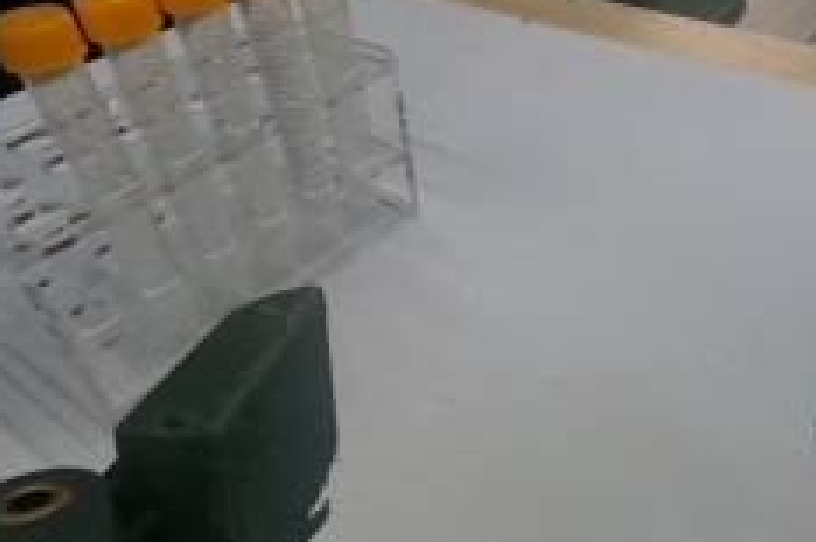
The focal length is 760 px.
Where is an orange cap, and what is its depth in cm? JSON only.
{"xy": [33, 33], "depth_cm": 19.5}
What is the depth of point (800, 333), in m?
0.276
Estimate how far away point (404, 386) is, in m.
0.264
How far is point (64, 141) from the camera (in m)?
0.221
